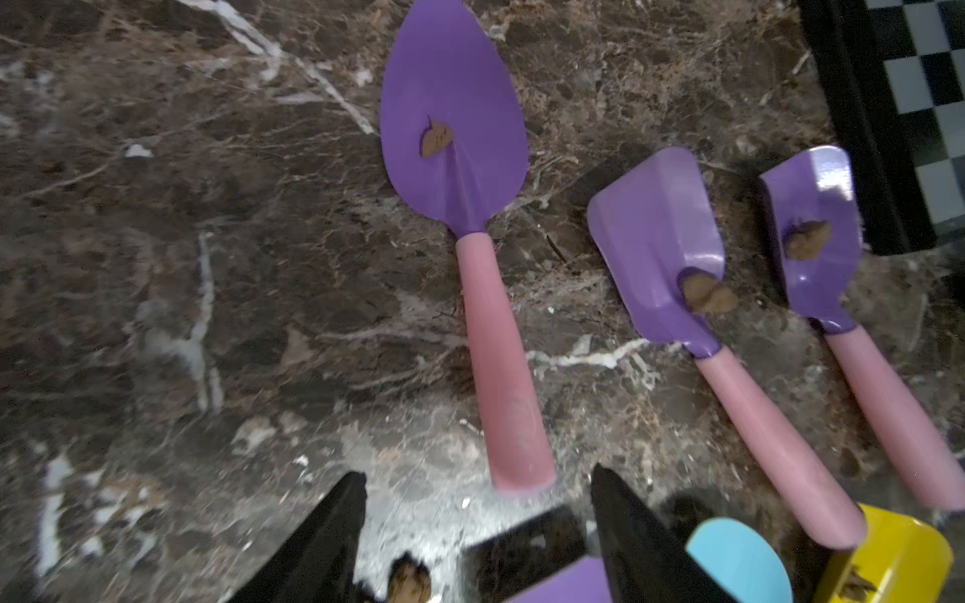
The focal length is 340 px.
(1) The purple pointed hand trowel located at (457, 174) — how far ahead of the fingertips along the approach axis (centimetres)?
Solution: 11.2 cm
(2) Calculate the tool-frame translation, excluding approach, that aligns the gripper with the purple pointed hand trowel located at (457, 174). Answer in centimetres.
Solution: left by 0.8 cm, then up by 6.1 cm
